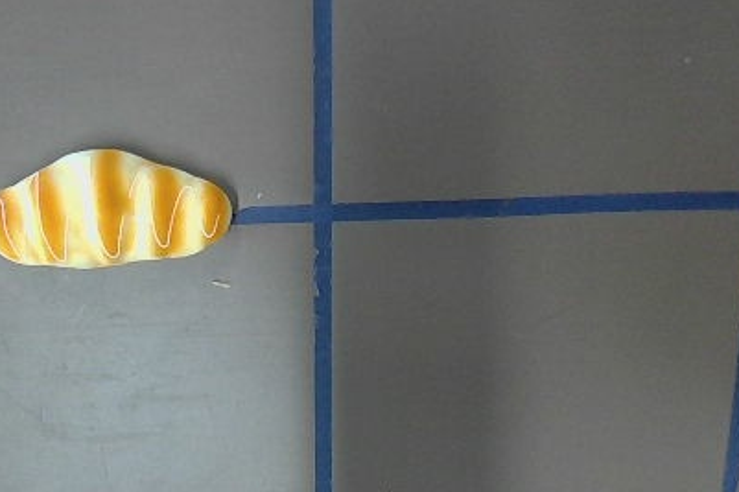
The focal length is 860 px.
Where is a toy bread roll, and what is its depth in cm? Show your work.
Pixel: (105, 210)
Opposite edges: (105, 150), (105, 266)
Span in pixels = 266 - 150 = 116 px
Real span ≈ 6.1 cm
Distance = focal length × real span / span in pixels = 860 × 6.1 / 116 = 45.2 cm
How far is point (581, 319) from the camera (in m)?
0.485
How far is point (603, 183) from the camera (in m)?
0.466
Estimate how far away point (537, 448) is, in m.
0.504
